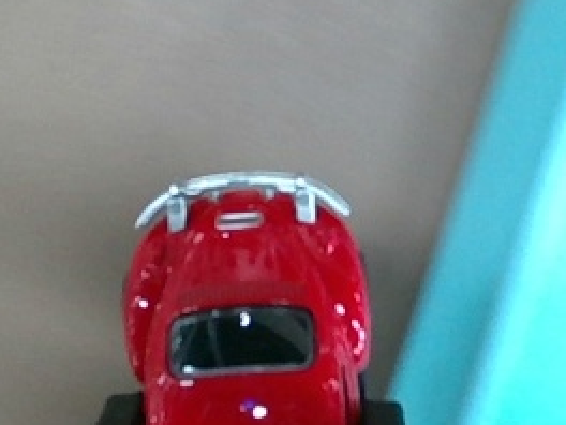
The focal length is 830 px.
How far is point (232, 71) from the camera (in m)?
0.281
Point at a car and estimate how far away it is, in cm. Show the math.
Position in the image: (245, 292)
Opposite edges: (144, 415), (359, 415)
Size in pixels = 359 − 144 = 215 px
Physical size ≈ 3.5 cm
Depth = focal length × physical size ÷ size in pixels = 830 × 3.5 ÷ 215 = 13.5 cm
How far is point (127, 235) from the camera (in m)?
0.281
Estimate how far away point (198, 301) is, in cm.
13.8
